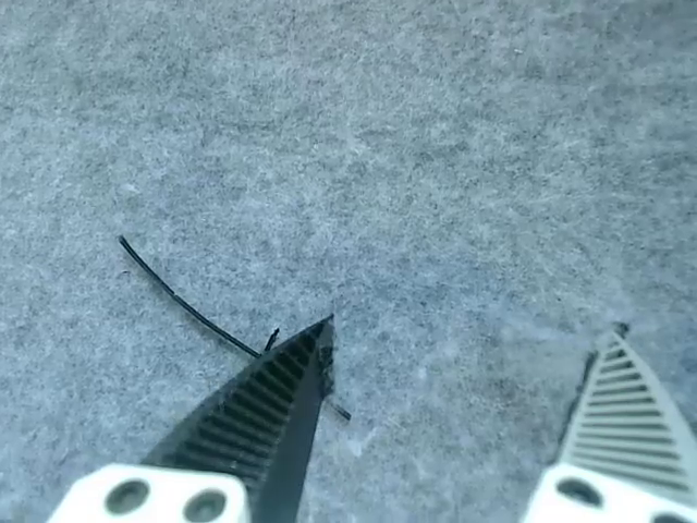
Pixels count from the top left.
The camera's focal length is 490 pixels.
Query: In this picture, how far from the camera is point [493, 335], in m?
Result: Maybe 0.156 metres.
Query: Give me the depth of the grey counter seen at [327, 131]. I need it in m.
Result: Close to 0.183 metres.
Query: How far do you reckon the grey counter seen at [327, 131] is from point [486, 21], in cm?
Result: Best guess: 6.9 centimetres.
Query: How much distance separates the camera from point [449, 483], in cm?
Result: It's 15.0 centimetres away.
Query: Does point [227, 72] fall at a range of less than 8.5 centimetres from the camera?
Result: no
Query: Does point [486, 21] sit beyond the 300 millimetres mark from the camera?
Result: no
